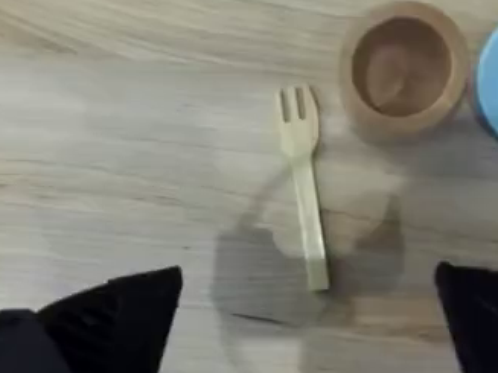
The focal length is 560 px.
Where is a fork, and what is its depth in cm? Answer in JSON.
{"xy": [303, 184], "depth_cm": 30.6}
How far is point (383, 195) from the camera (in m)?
0.303
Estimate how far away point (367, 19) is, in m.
0.248
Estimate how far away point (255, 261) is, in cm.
31.2
